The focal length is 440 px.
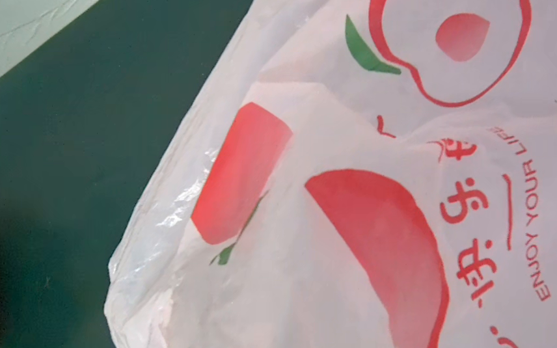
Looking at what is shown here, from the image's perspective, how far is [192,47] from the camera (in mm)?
431

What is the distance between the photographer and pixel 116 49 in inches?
19.18

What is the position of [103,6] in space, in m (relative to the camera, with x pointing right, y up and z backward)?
(-0.181, 0.162, -0.505)

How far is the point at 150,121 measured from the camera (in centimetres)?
45.3

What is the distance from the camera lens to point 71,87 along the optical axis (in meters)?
0.523

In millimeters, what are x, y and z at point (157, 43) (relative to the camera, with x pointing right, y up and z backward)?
(-113, 116, -456)

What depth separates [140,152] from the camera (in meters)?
0.459

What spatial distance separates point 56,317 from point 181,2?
0.349m

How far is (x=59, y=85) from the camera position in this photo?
0.534 metres

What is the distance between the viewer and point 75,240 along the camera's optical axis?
502 mm

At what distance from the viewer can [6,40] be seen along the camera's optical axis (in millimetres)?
561

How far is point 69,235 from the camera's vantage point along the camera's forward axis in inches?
20.00

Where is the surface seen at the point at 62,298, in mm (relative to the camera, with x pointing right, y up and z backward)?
(-237, -133, -506)
